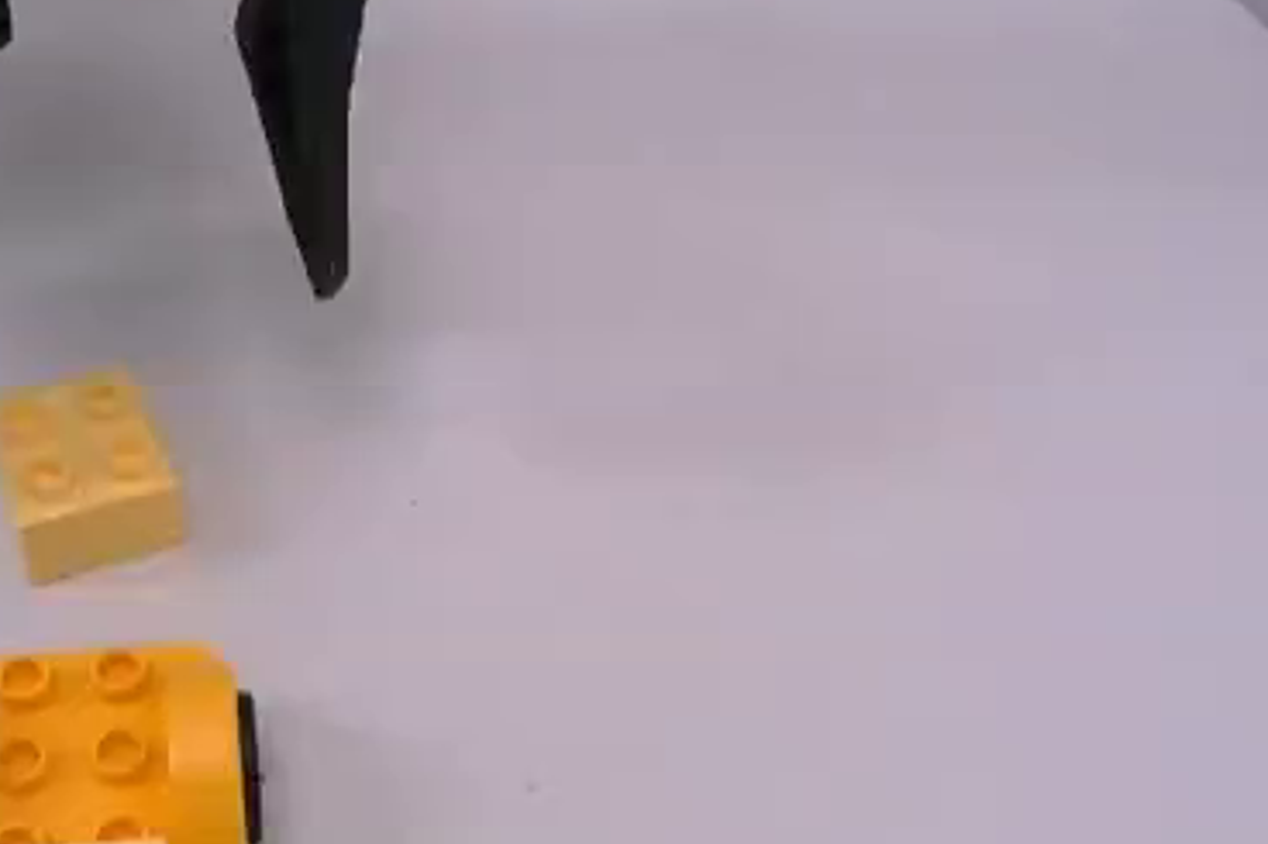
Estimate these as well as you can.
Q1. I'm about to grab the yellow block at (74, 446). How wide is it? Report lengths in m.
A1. 0.03

